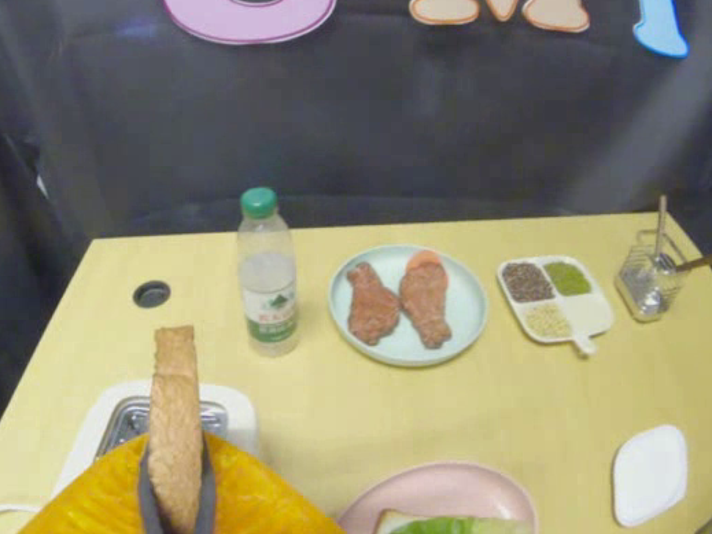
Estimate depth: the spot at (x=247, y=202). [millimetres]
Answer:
Around 406mm
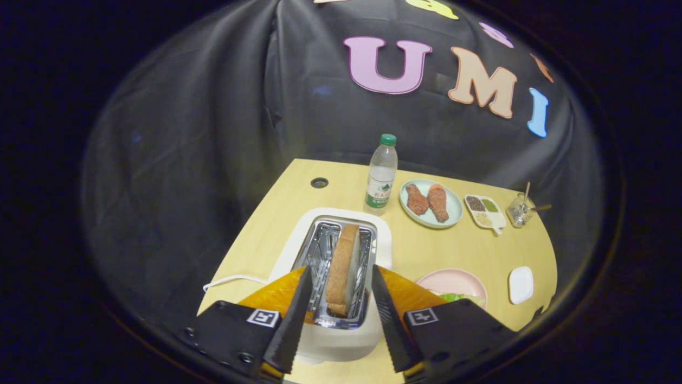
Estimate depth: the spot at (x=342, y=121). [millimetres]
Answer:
Around 697mm
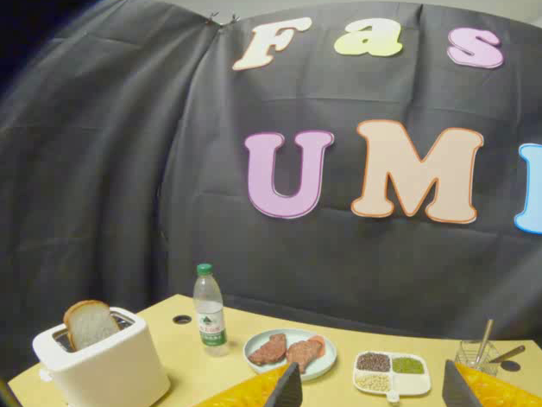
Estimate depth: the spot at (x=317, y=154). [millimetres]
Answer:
Around 878mm
